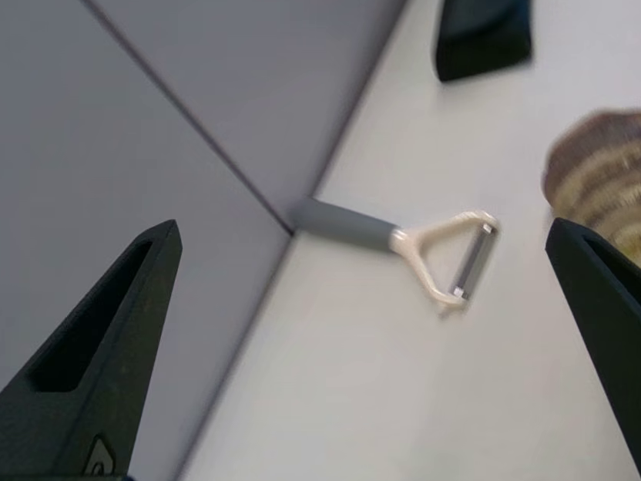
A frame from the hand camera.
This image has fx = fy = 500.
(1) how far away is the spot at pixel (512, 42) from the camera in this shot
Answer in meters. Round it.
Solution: 0.37 metres
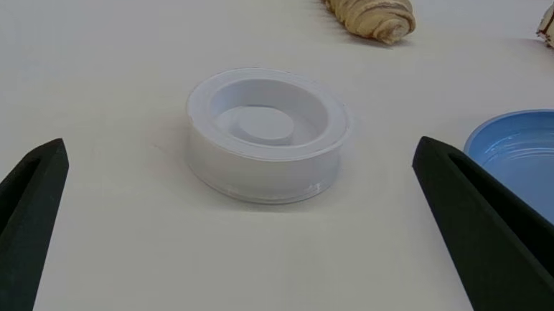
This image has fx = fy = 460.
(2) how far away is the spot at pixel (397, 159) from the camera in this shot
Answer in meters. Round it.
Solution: 0.33 metres
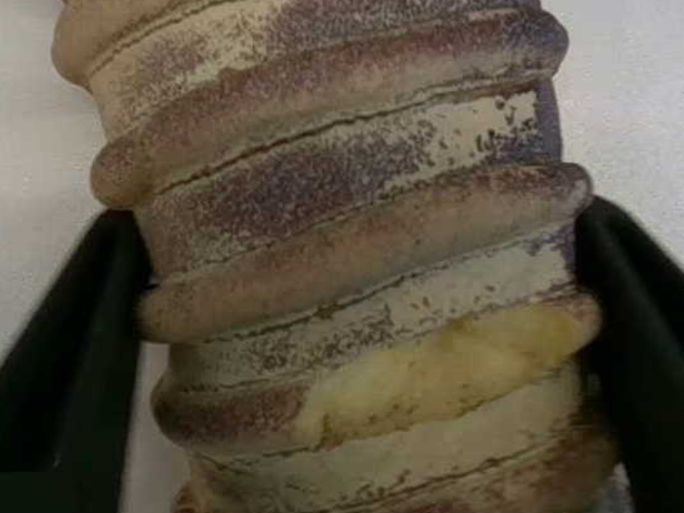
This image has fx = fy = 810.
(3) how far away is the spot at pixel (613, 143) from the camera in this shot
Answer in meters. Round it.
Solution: 0.14 metres
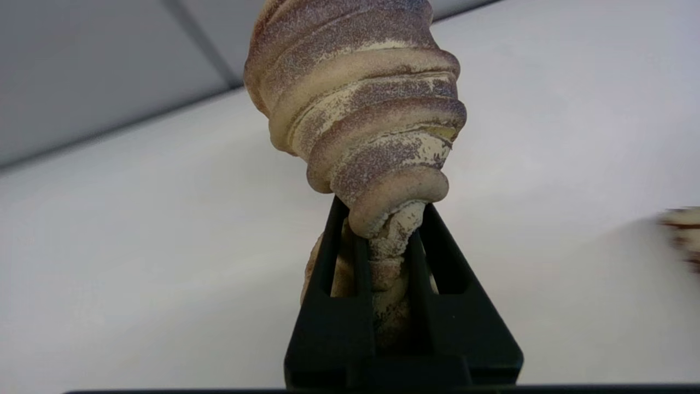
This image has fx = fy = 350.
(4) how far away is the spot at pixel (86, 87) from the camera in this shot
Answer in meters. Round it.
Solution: 0.17 metres
